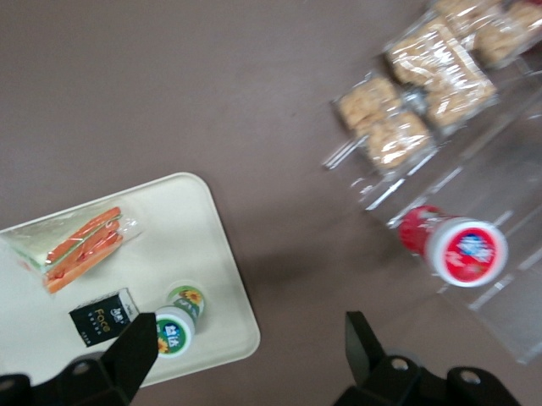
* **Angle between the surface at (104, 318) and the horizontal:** 1°
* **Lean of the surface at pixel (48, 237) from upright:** 19°
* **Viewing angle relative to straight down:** 9°
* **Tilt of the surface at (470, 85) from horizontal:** 12°
